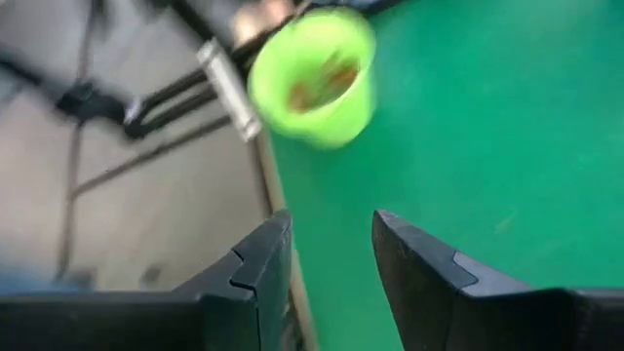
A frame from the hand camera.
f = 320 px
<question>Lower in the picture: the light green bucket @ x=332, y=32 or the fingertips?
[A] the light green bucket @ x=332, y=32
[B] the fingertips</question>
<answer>[B]</answer>
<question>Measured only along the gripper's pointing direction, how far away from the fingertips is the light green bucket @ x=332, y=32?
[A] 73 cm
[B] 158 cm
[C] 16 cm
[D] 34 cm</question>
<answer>[D]</answer>
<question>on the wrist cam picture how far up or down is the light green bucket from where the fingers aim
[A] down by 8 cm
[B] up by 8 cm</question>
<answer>[B]</answer>
